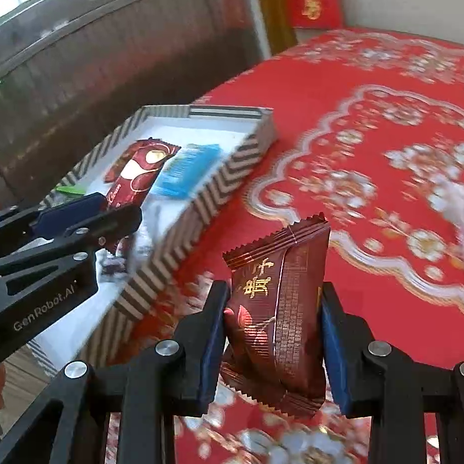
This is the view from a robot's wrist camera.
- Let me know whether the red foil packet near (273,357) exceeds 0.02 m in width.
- Yes.
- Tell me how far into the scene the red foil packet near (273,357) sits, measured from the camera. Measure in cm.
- 9.3 cm.
